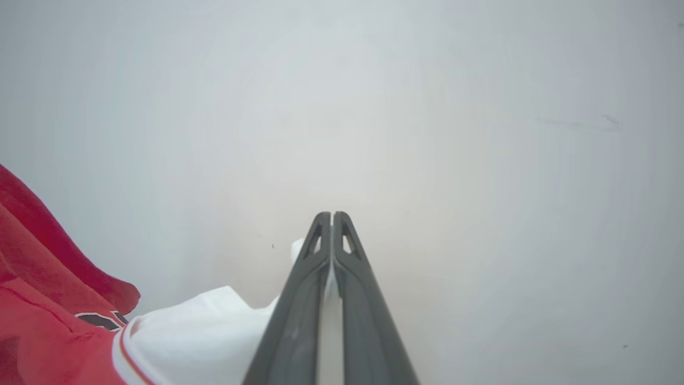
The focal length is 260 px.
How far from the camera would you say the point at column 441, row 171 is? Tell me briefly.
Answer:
41.2 cm from the camera.
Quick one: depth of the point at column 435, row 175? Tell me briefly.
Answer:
The point at column 435, row 175 sits about 41.7 cm away.
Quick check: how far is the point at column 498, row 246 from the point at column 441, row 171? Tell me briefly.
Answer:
I'd say 14.4 cm.
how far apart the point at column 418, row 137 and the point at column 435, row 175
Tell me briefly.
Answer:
Straight line: 6.6 cm.
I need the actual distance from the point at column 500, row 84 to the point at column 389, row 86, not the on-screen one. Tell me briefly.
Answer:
Roughly 15.9 cm in a straight line.
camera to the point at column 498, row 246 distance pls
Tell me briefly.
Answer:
Roughly 39.9 cm from the viewpoint.
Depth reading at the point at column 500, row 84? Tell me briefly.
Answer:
Its depth is about 37.1 cm.
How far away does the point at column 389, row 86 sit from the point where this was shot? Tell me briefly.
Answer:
Somewhere near 41.5 cm.
